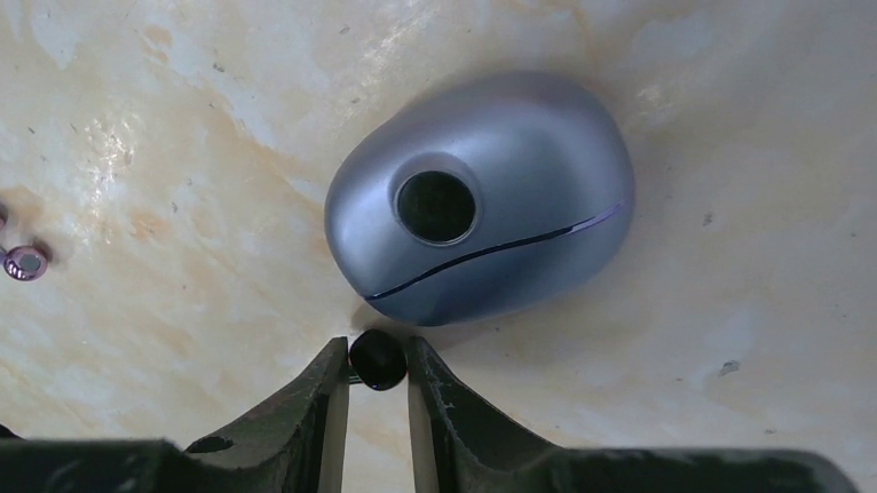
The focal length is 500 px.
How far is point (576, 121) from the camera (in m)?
0.082
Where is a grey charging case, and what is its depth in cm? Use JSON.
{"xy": [481, 205], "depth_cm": 8.9}
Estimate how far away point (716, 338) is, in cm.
12.1
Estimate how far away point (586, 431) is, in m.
0.151
